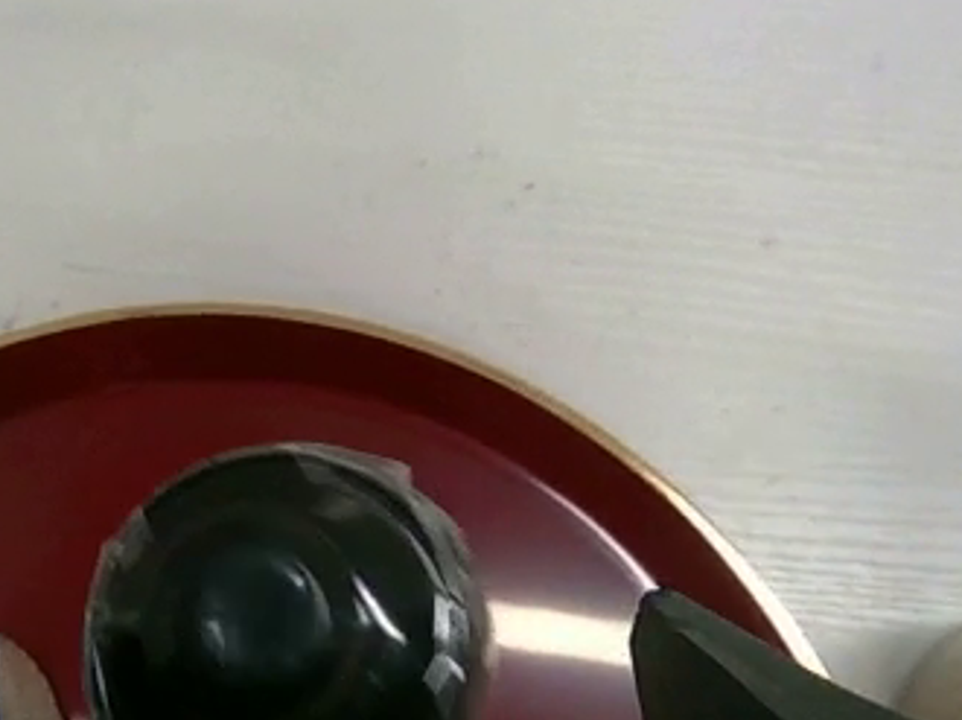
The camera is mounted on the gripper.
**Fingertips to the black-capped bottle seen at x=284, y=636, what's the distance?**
8 mm

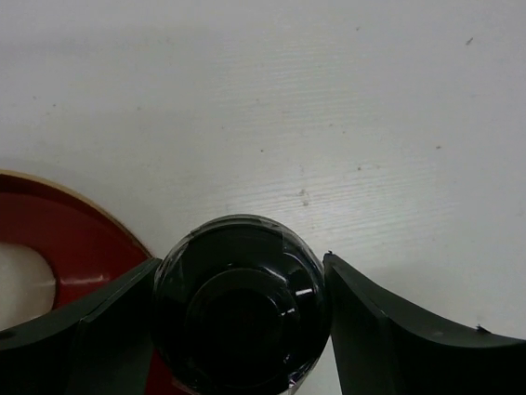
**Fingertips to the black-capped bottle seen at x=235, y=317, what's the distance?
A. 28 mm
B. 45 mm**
B

